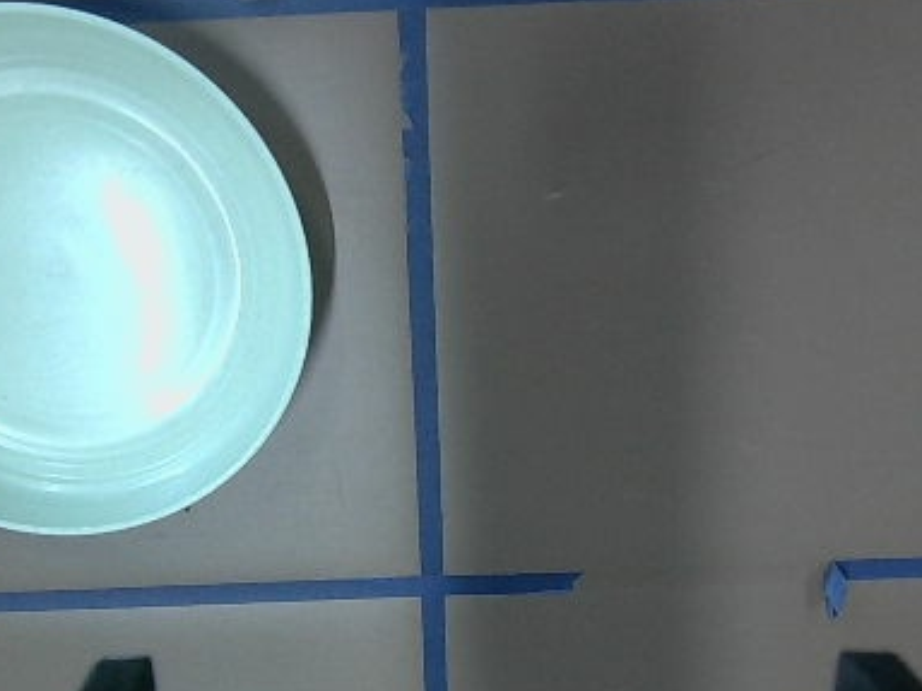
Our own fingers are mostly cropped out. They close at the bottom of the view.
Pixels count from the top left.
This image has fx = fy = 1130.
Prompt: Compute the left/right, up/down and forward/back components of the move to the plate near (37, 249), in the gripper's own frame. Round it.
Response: 0.16 m to the left, 0.04 m up, 0.27 m forward.

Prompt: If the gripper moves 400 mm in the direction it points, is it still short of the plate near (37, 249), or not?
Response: No.

